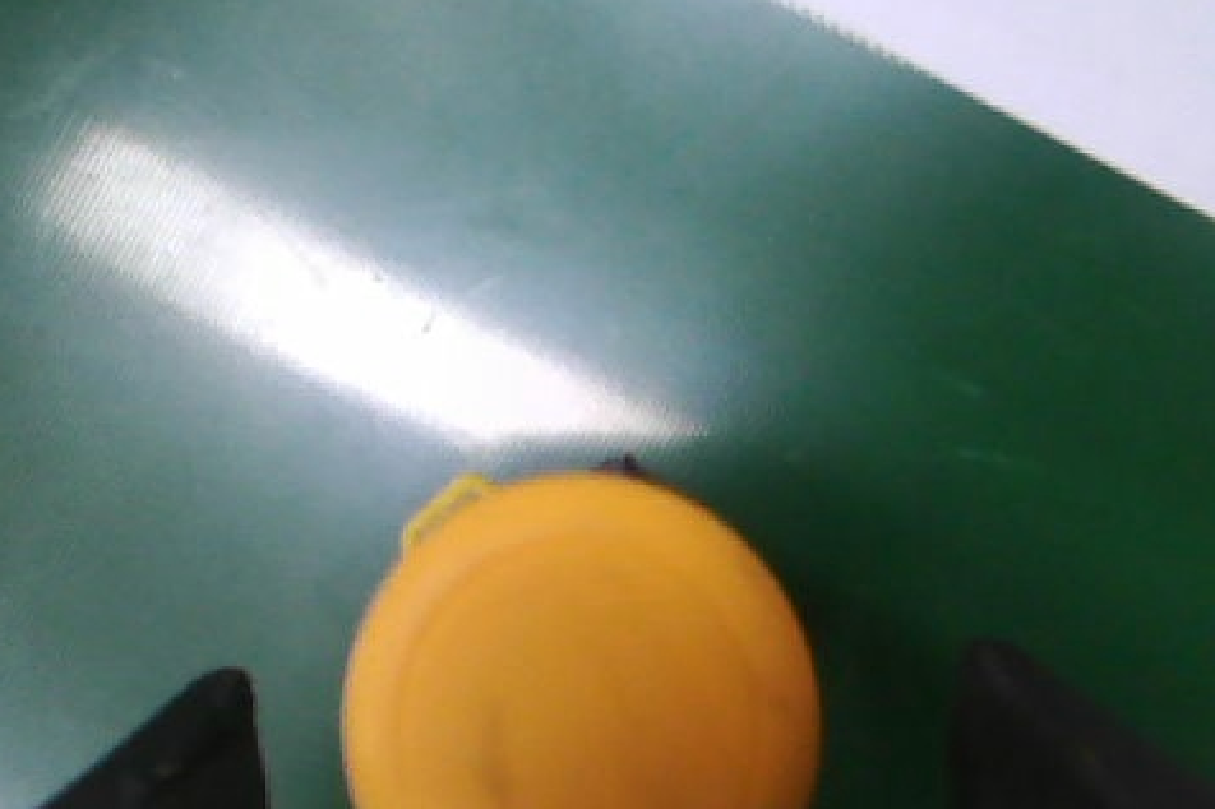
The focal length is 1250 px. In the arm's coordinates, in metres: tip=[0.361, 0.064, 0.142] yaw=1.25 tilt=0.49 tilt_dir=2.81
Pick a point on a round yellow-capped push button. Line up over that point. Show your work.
Round yellow-capped push button: pixel (583, 718)
Going straight down, the gripper lands at: (630, 756)
Gap right in the image ≈ -0.003 m
Gap up in the image ≈ 0.004 m
Image right, in the arm's axes = (cos(yaw), sin(yaw)) = (cos(1.25), sin(1.25)) = (0.315, 0.949)
Image up, in the arm's axes = (-sin(yaw), cos(yaw)) = (-0.949, 0.315)
Move = gap right × image right + gap up × image up = -0.003 × (0.315, 0.949) + 0.004 × (-0.949, 0.315) = (-0.005, -0.002) m
Goal = tip + move = (0.361, 0.064) + (-0.005, -0.002) = (0.356, 0.062) m
Length of the move = √((-0.005)² + (-0.002)²) = 0.005 m
Lined up before moving (within 0.02 m)? 0.005 < 0.02, so yes
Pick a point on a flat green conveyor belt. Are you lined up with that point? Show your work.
Flat green conveyor belt: pixel (989, 389)
Going straight down, the gripper lands at: (630, 756)
Gap right in the image ≈ 0.051 m
Gap up in the image ≈ 0.040 m
Image right, in the arm's axes = (cos(yaw), sin(yaw)) = (cos(1.25), sin(1.25)) = (0.315, 0.949)
Image up, in the arm's axes = (-sin(yaw), cos(yaw)) = (-0.949, 0.315)
Move = gap right × image right + gap up × image up = 0.051 × (0.315, 0.949) + 0.040 × (-0.949, 0.315) = (-0.022, 0.061) m
Goal = tip + move = (0.361, 0.064) + (-0.022, 0.061) = (0.339, 0.125) m
Length of the move = √((-0.022)² + 0.061²) = 0.065 m
Lined up (within 0.02 m)? 0.065 ≥ 0.02, so no
